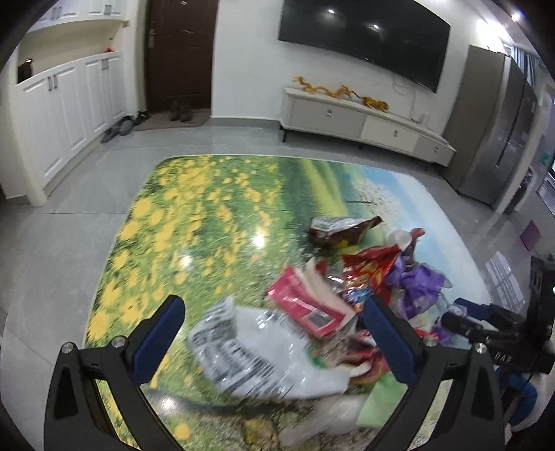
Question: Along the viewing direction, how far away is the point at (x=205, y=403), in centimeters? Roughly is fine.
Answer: 12

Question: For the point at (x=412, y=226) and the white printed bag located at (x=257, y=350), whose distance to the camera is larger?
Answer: point at (x=412, y=226)

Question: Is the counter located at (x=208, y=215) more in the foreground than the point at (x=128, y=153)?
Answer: Yes

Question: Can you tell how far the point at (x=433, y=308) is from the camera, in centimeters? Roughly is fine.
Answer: 20

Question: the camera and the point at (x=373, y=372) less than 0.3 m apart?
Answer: Yes

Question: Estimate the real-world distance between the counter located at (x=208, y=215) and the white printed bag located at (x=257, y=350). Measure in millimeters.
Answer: 184

